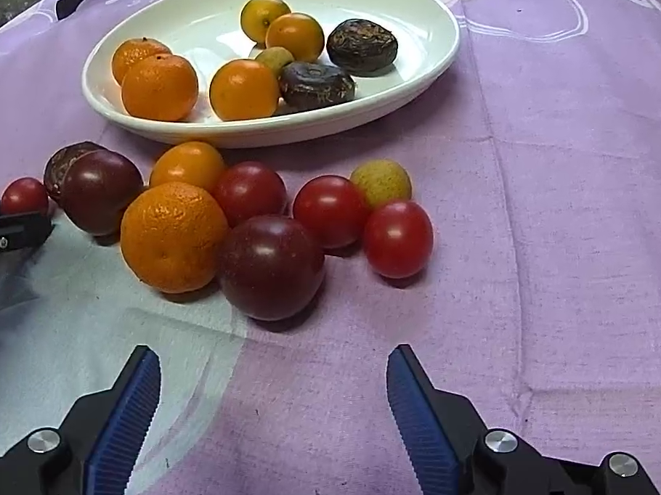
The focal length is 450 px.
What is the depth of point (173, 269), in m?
0.166
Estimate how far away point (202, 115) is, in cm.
25.7
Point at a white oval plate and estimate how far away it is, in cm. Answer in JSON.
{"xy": [197, 22], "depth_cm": 34.7}
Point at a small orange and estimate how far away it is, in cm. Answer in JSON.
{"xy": [173, 228], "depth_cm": 16.3}
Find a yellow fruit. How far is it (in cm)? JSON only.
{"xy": [379, 179], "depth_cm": 17.9}
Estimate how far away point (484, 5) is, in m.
0.311
